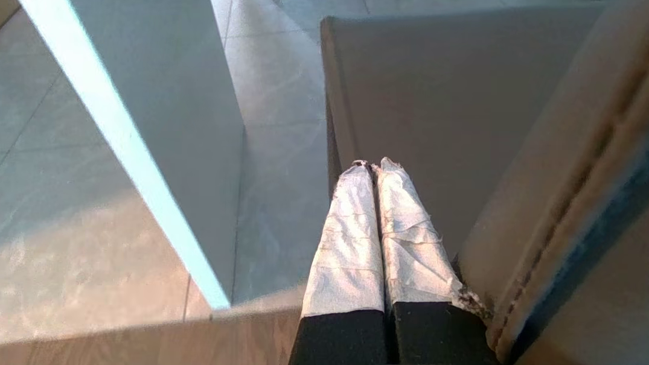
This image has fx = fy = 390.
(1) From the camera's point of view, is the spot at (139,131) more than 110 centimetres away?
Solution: no
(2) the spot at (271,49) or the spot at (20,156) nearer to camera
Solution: the spot at (20,156)
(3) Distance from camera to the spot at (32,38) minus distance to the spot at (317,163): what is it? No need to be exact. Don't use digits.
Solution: sixty-four centimetres
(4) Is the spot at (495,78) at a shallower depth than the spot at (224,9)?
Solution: yes
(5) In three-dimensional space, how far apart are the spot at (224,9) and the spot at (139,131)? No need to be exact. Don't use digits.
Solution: one hundred fifty centimetres
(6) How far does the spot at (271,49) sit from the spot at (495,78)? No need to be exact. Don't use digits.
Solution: one hundred thirty centimetres
